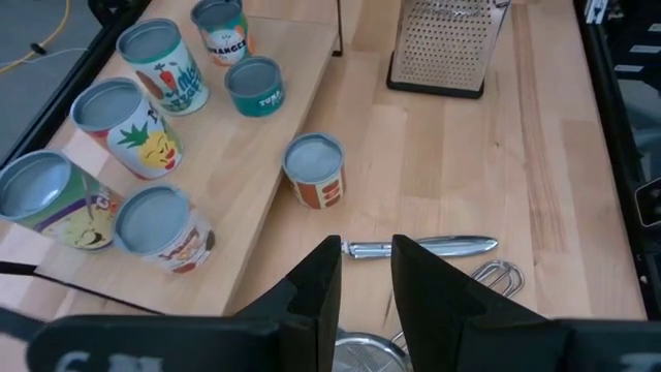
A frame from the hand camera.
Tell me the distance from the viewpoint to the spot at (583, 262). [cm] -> 32.9
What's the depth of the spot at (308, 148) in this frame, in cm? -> 35.9
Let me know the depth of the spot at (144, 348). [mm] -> 36
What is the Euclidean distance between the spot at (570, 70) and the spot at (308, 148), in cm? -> 38.5
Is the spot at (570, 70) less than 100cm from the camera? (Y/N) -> Y
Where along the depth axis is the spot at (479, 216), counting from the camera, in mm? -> 360
